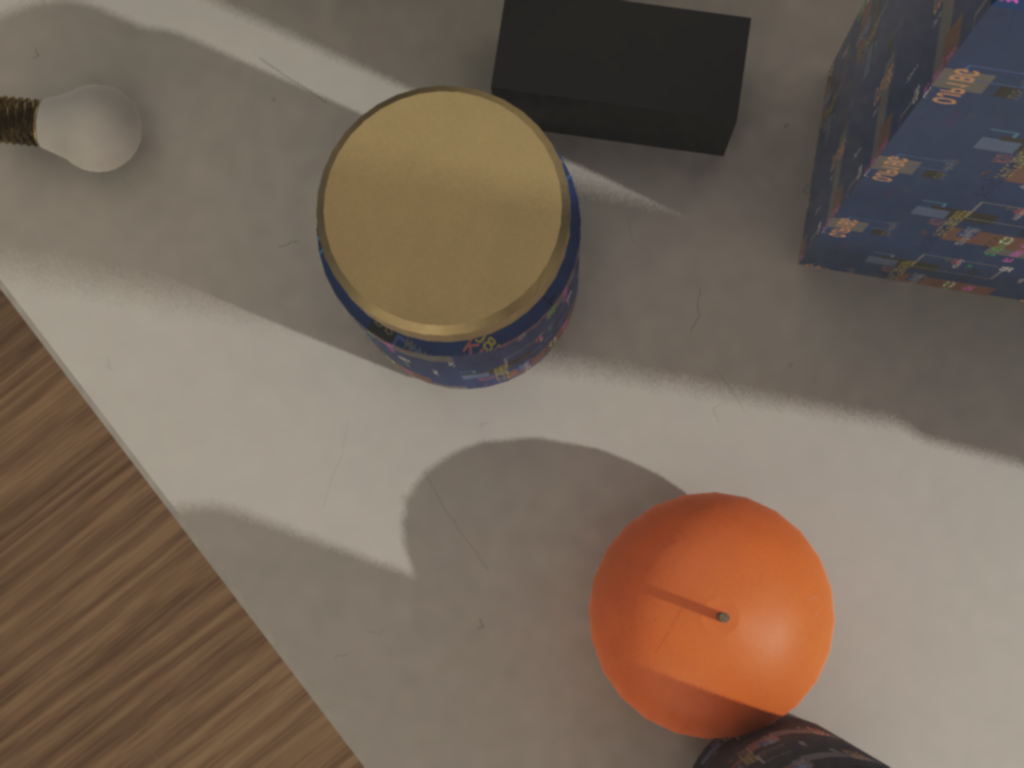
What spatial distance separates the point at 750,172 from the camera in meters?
0.484

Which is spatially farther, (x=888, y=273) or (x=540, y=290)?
(x=888, y=273)

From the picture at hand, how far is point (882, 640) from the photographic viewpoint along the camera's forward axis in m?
0.467

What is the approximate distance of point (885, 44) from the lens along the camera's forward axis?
1.230 ft

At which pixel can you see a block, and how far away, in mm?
[624, 71], 450 mm

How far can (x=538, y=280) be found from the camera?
0.385 meters

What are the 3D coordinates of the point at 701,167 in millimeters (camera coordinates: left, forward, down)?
(-55, 485, -63)

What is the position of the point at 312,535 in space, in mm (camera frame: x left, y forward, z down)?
(57, 476, 43)

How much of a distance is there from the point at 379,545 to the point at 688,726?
0.105m

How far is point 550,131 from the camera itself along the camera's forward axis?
48.6 centimetres

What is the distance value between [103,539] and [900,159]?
1.024 meters

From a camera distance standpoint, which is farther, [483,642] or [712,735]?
[483,642]

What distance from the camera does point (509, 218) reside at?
386 millimetres

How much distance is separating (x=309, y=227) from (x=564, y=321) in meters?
0.084

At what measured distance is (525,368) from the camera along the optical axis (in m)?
0.466

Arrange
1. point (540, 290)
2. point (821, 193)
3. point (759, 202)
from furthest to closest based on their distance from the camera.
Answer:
1. point (759, 202)
2. point (821, 193)
3. point (540, 290)

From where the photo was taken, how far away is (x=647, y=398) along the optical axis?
0.477 meters

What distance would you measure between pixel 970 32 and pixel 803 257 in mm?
195
